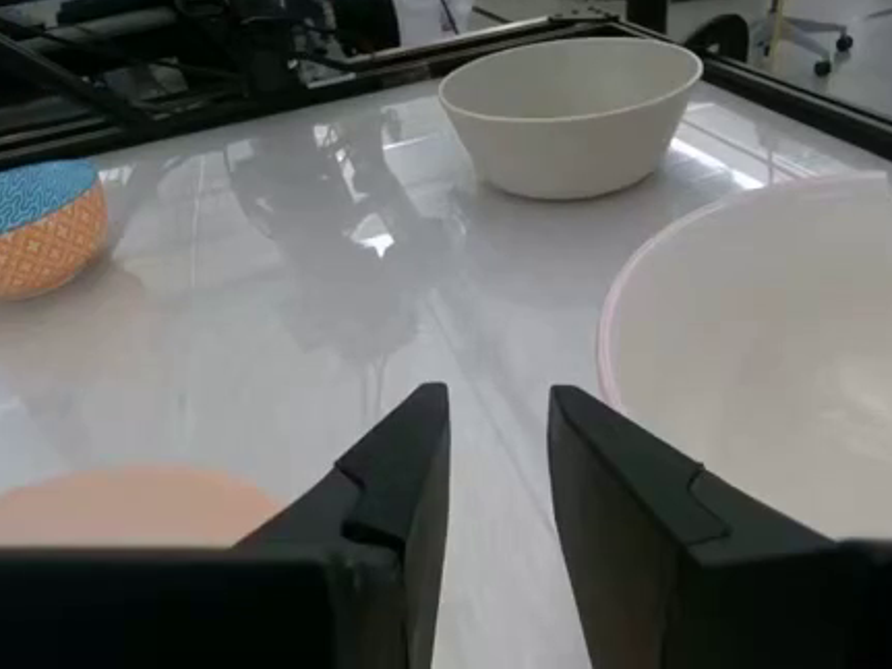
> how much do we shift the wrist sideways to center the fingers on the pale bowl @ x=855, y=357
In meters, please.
Right by 0.144 metres.
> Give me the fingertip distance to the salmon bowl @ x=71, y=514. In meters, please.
Roughly 0.216 metres.
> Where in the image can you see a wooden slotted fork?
Not in frame.
